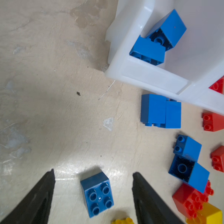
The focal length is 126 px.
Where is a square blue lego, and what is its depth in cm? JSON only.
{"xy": [98, 194], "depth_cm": 14.2}
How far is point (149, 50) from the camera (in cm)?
15.1
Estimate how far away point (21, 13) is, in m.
0.137
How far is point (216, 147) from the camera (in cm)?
24.7
